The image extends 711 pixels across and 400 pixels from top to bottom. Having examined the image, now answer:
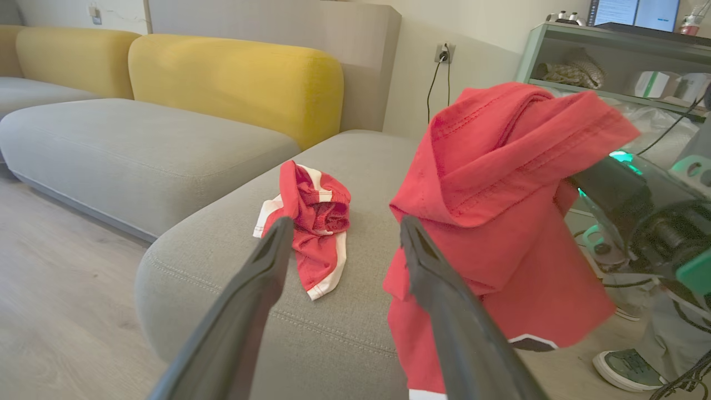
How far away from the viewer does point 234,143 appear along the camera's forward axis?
91.4 cm

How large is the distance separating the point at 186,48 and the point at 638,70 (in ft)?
6.564

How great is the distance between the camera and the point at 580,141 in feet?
0.404

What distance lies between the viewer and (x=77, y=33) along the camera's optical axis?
1.469 meters

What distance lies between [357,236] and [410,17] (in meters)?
1.269

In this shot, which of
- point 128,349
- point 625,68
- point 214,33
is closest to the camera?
point 128,349

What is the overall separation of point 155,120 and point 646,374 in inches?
66.96

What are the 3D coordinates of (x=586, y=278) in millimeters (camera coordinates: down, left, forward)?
(50, -135, 153)

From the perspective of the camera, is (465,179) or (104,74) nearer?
(465,179)

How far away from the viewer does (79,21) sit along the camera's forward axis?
1813mm

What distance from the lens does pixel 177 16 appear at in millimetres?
1529

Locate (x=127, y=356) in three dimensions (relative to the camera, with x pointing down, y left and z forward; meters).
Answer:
(0.379, 0.518, 0.598)

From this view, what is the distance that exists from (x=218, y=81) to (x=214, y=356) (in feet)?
4.600

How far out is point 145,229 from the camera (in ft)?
2.654

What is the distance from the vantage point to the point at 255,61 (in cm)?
113.3

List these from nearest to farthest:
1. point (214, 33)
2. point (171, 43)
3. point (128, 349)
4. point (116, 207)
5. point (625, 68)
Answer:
point (128, 349) < point (116, 207) < point (625, 68) < point (171, 43) < point (214, 33)

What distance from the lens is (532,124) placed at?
13.6cm

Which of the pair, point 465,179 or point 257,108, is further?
point 257,108

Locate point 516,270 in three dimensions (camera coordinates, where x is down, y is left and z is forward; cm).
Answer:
(4.5, -9.3, 15.4)

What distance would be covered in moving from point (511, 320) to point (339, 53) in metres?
1.339

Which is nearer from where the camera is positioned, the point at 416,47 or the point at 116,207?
the point at 116,207

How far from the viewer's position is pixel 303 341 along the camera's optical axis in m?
0.363

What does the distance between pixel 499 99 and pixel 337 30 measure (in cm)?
130.2
